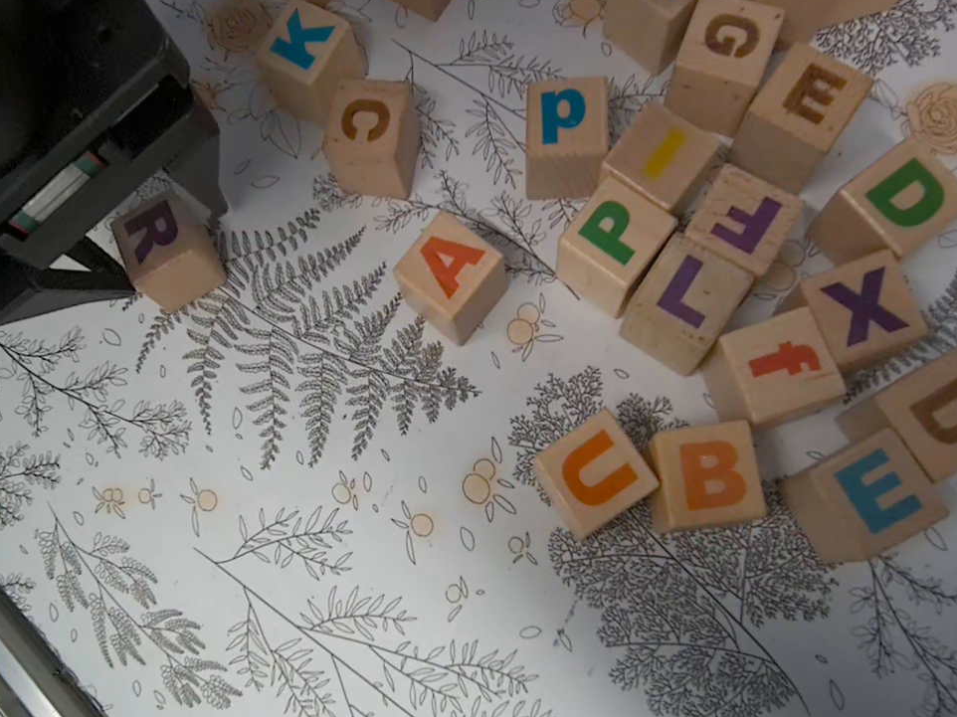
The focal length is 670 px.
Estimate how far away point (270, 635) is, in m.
0.258
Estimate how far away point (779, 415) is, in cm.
21.2
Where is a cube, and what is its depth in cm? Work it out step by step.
Location: (774, 379)
Endpoints: (755, 325), (787, 420)
Span in pixels = √((787 − 755)² + (420 − 325)²) = 100 px
Actual span ≈ 3.0 cm
Depth = focal length × actual span ÷ span in pixels = 670 × 3.0 ÷ 100 = 20.1 cm
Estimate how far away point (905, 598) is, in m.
0.222
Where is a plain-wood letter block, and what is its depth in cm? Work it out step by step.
Location: (595, 474)
Endpoints: (552, 502), (634, 446)
Span in pixels = √((634 − 552)² + (502 − 446)²) = 99 px
Actual span ≈ 3.1 cm
Depth = focal length × actual span ÷ span in pixels = 670 × 3.1 ÷ 99 = 21.0 cm
